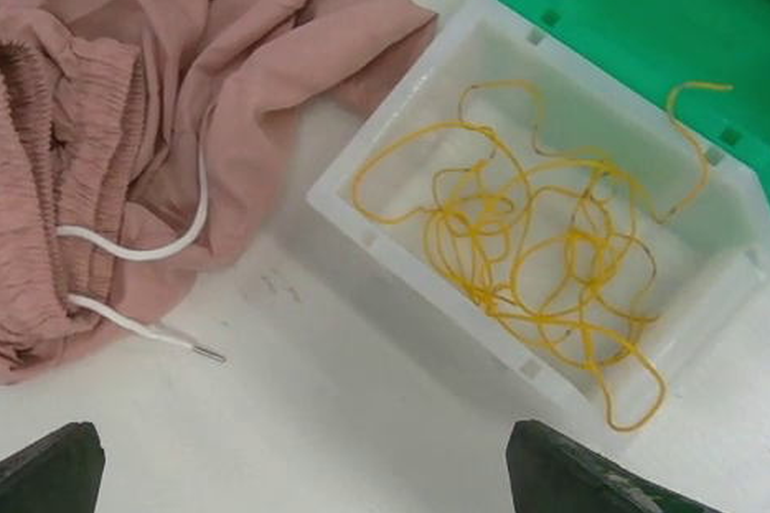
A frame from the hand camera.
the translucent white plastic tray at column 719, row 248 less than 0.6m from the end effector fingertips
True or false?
True

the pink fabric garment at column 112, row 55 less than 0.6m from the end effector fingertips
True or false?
True

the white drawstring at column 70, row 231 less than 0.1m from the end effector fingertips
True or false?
False

